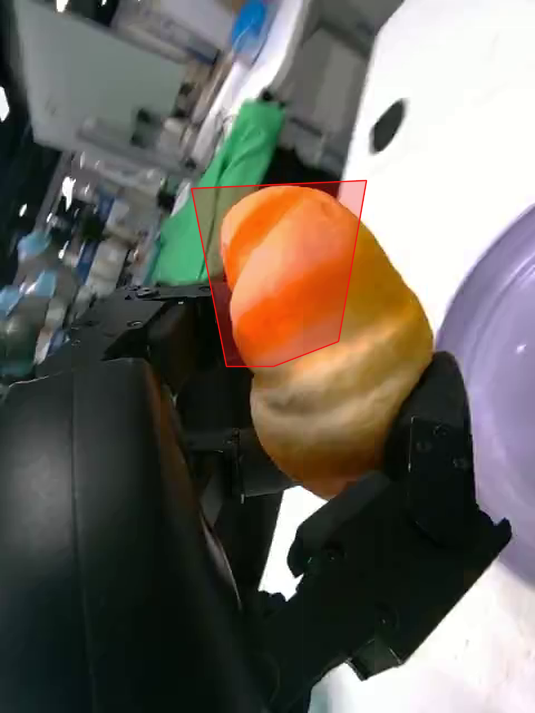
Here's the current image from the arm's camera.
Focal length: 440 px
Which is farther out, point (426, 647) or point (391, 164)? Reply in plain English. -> Between point (426, 647) and point (391, 164), the object deeper in the scene is point (391, 164).
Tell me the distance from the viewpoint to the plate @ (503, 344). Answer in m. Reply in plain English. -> The camera sees the plate @ (503, 344) at a depth of 0.248 m.
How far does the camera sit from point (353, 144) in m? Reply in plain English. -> Judging by eye, point (353, 144) is 0.543 m from the camera.
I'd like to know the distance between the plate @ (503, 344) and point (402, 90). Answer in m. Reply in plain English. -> The plate @ (503, 344) and point (402, 90) sit about 0.353 m from each other.
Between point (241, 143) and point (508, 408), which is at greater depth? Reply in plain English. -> Comparing how far point (241, 143) and point (508, 408) are from the camera, the farther is point (241, 143).
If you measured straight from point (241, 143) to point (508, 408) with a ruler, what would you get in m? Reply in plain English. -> The vector from point (241, 143) to point (508, 408) has a length of 0.650 m.
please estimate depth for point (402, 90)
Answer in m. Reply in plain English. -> Point (402, 90) sits 0.468 m from the camera.
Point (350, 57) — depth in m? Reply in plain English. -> Point (350, 57) lies at roughly 0.971 m from the camera.
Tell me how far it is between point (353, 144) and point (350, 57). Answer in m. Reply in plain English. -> Going straight from point (353, 144) to point (350, 57) covers 0.591 m.
